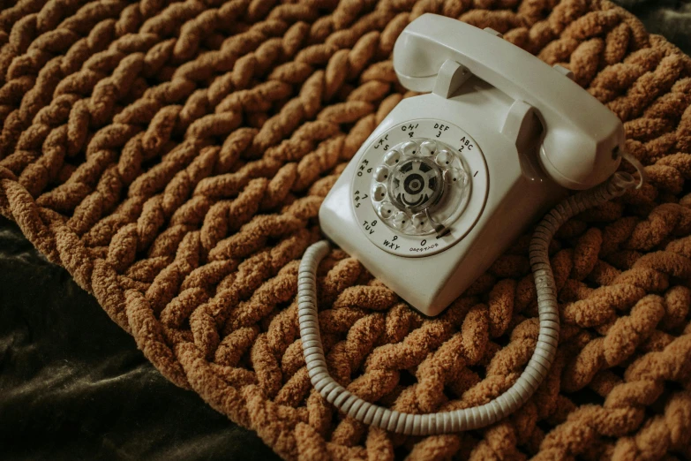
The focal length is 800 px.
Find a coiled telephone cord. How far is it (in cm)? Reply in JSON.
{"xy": [522, 381], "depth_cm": 65.3}
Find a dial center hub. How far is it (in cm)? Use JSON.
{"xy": [416, 185], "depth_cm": 70.4}
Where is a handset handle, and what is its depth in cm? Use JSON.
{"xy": [521, 80], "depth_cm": 67.7}
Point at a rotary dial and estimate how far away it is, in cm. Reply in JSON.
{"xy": [419, 186], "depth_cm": 70.3}
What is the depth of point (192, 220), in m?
0.762
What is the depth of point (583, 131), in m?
0.652
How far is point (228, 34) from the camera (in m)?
0.852
